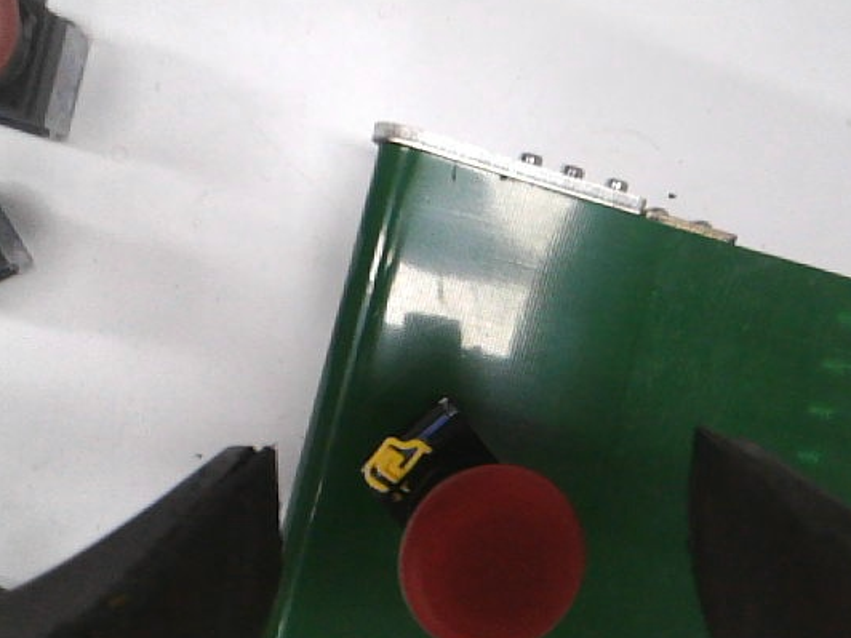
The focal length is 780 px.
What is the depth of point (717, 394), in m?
0.246
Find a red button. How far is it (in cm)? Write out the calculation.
Position in the image: (491, 560)
Edges: (400, 558), (584, 558)
Span in the image = 584 − 400 = 184 px
Actual span ≈ 4.1 cm
Depth = focal length × actual span ÷ span in the image = 780 × 4.1 ÷ 184 = 17.4 cm
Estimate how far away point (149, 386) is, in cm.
27.6
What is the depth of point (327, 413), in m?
0.225
